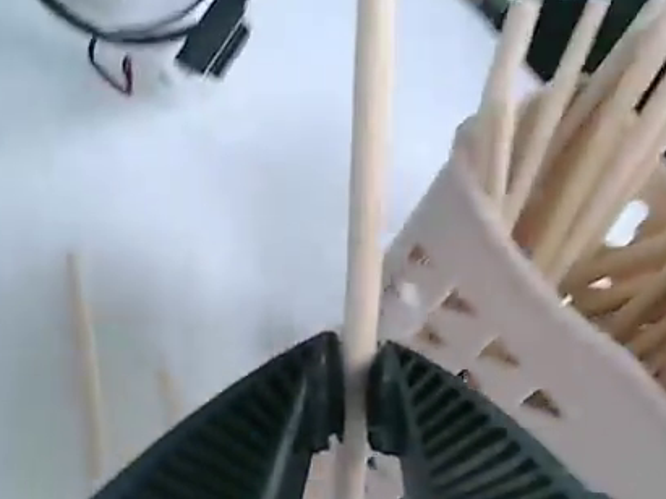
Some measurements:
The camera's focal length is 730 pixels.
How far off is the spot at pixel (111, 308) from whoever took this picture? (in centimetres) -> Roughly 29.3 cm.
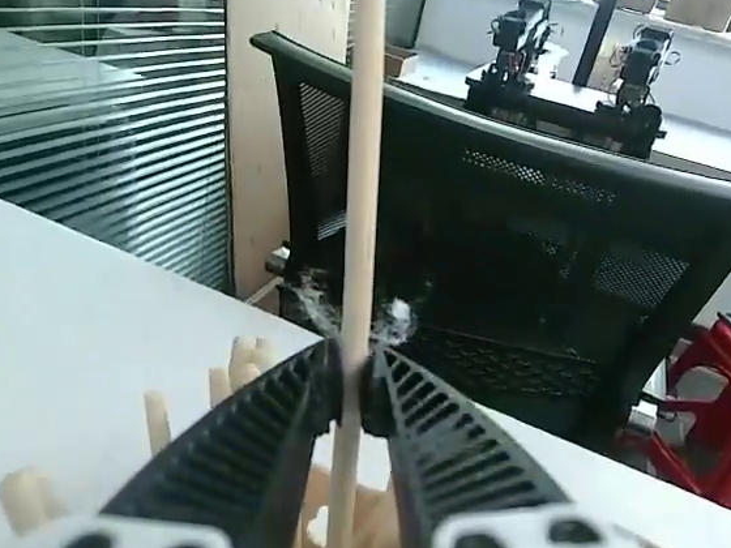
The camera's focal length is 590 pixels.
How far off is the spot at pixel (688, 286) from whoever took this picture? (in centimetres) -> Roughly 49.4 cm.
